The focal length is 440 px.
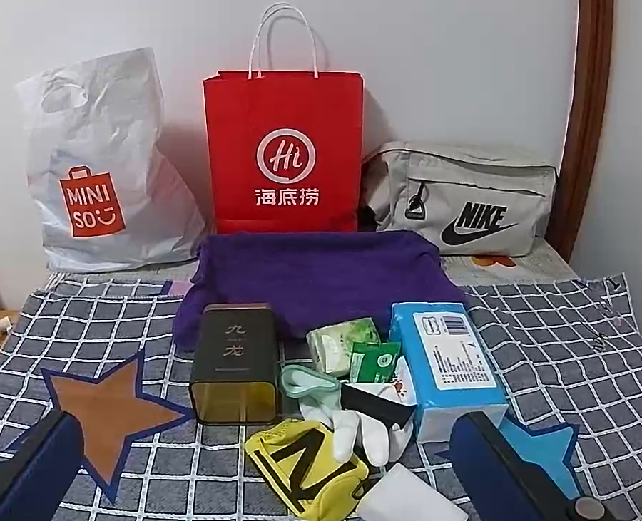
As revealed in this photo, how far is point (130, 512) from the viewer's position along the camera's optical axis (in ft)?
0.968

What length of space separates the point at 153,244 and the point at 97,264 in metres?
0.097

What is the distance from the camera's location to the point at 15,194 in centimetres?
68.2

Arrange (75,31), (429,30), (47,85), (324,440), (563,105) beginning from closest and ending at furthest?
(324,440)
(47,85)
(75,31)
(429,30)
(563,105)

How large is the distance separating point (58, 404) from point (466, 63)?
2.655 feet

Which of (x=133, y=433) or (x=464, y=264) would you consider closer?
(x=133, y=433)

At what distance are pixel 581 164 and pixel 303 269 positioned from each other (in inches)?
24.84

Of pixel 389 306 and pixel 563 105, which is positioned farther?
pixel 563 105

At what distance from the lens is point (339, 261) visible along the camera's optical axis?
659 millimetres

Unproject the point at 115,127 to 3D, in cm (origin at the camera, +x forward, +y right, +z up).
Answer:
(49.3, -25.4, 17.4)

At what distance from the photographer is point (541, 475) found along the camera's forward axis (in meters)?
0.078

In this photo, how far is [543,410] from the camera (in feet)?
1.377

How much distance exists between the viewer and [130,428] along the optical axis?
375 millimetres

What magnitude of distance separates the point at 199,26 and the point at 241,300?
443 mm

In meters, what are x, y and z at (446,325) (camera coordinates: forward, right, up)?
(0.457, 0.137, -0.068)

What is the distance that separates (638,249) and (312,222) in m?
0.607

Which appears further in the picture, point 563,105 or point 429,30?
point 563,105

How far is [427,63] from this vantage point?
69.8cm

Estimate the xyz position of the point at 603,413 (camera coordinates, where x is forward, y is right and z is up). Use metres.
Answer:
(0.417, 0.340, -0.170)

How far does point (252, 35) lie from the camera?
0.636 meters

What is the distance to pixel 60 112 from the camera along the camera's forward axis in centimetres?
46.3

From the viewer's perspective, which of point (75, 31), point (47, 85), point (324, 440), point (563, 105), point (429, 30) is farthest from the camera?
point (563, 105)

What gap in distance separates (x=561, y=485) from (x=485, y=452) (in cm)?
35.3
